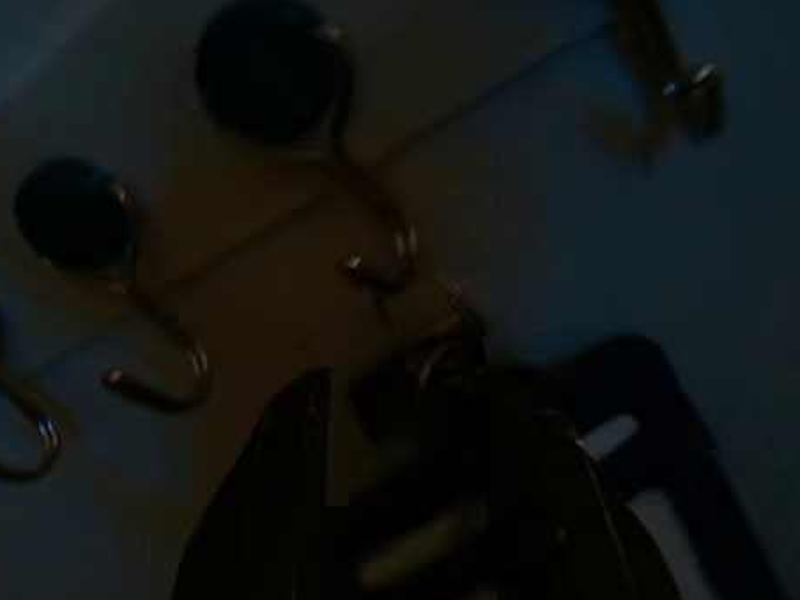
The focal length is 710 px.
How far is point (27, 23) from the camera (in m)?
0.100
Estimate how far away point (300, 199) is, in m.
0.106
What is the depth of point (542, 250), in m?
0.106
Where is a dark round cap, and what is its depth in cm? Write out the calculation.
Location: (268, 69)
Edge pixels: (202, 36), (334, 97)
Span in pixels = √((334 - 202)² + (97 - 36)²) = 145 px
Actual span ≈ 1.9 cm
Depth = focal length × actual span / span in pixels = 710 × 1.9 / 145 = 9.3 cm
